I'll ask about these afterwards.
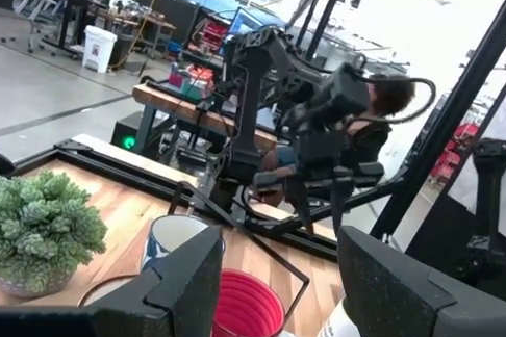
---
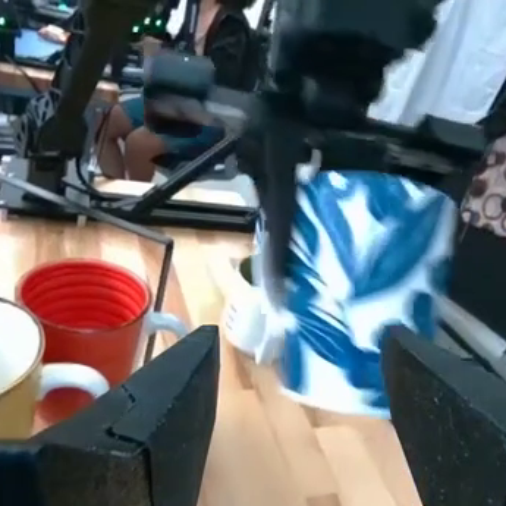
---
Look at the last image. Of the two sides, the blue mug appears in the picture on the right.
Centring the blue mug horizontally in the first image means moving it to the right.
